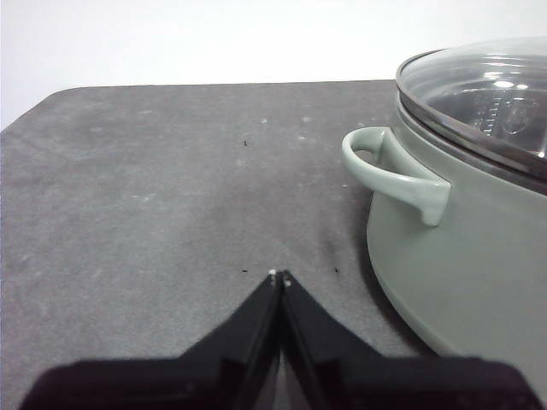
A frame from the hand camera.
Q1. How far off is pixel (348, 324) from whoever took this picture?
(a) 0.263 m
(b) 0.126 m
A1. a

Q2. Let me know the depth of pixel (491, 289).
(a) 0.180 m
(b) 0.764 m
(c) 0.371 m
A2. a

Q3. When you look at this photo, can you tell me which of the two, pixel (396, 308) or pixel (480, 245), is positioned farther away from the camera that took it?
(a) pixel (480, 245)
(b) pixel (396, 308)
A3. b

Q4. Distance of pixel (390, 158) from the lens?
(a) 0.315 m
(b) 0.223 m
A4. b

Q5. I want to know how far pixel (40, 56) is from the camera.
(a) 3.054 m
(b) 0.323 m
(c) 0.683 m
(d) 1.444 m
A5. c

